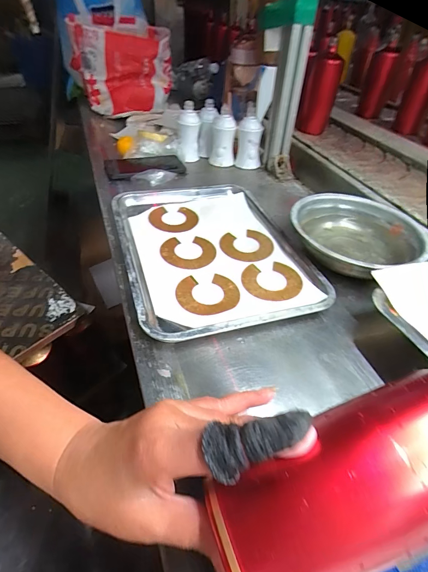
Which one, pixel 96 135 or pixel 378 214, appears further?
pixel 96 135

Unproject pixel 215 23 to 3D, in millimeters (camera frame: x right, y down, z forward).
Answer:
(5, -1050, 1308)

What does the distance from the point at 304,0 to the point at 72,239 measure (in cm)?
179.9

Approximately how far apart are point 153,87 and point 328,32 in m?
0.707

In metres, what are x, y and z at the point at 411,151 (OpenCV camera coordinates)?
(0.500, -0.340, 0.828)

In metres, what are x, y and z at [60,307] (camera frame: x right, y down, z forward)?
(-0.277, 0.039, 0.591)

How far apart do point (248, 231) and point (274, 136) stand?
296mm

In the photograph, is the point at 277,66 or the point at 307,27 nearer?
the point at 307,27

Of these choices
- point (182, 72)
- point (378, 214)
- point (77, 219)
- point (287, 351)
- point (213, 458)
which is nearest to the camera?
point (213, 458)

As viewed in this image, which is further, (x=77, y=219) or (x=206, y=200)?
(x=77, y=219)

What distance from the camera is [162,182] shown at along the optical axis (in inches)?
26.57

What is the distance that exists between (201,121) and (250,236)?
363 millimetres

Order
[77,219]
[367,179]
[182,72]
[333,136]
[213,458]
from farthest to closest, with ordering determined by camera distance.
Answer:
[77,219], [182,72], [333,136], [367,179], [213,458]

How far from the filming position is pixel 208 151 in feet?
2.594

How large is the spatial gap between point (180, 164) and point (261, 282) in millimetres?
394

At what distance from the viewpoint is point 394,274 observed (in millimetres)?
416

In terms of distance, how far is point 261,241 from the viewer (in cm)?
53.3

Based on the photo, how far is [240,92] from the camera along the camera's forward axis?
79.0 cm

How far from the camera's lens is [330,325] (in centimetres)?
41.9

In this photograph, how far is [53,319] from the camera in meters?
0.570

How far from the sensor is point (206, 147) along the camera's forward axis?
78.6 centimetres

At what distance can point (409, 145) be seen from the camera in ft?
2.756

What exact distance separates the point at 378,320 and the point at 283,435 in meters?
0.314
